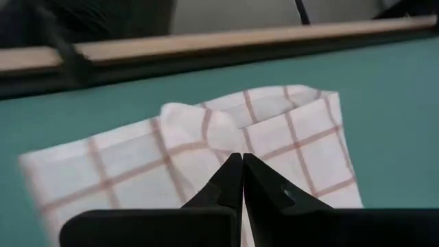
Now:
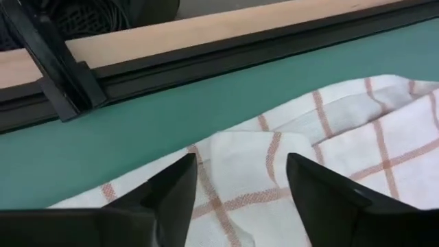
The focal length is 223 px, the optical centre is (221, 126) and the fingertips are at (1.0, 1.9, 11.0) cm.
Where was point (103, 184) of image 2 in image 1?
[88, 137]
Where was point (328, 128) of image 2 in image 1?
[253, 117]
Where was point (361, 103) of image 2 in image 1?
[278, 102]
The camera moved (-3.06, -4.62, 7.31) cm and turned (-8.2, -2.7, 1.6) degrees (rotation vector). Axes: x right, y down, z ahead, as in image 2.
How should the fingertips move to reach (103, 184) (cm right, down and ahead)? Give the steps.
Same point in image 1: (88, 137)
Lens distortion: small
With the camera's turn undone = (88, 137) rotated by (8.2, 2.7, -1.6) degrees = (102, 109)
Shift in y = 109 - 184 = -75 px
Pixels from centre = 109 - 126 = -17 px
Depth = (focal length * move down - pixels from centre * move ahead) / shift = (223 * (-4.62) - (-17) * 7.31) / (-75) = (-1030.26 - (-124.27)) / (-75) = -905.99 / (-75) = 12.1 cm
Right of the camera = (x - centre x) * depth / focal length = (103 - 221) * 12.1 / 223 = -6.4 cm
Down from the camera = (y - centre y) * depth / focal length = (184 - 126) * 12.1 / 223 = 3.1 cm
From the fingertips = (right, down, depth) - fingertips = (-6.4, 3.1, 12.1) - (1.0, 1.9, 11.0) = (-7.4, 1.2, 1.1) cm
Would closing now pinch that exact spot? no
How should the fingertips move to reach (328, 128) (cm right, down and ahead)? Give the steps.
Same point in image 1: (253, 117)
Lens distortion: small
With the camera's turn undone = (253, 117) rotated by (8.2, 2.7, -1.6) degrees = (264, 83)
Shift in x = 264 - 328 = -64 px
Pixels from centre = 264 - 221 = 43 px
Depth = (focal length * move right - pixels from centre * move ahead) / shift = (223 * (-3.06) - 43 * 7.31) / (-64) = (-682.38 - 314.33) / (-64) = -996.71 / (-64) = 15.6 cm
Right of the camera = (x - centre x) * depth / focal length = (328 - 221) * 15.6 / 223 = 7.5 cm
Down from the camera = (y - centre y) * depth / focal length = (128 - 126) * 15.6 / 223 = 0.1 cm
From the fingertips = (right, down, depth) - fingertips = (7.5, 0.1, 15.6) - (1.0, 1.9, 11.0) = (6.5, -1.8, 4.6) cm
Would closing now pinch that exact spot? no
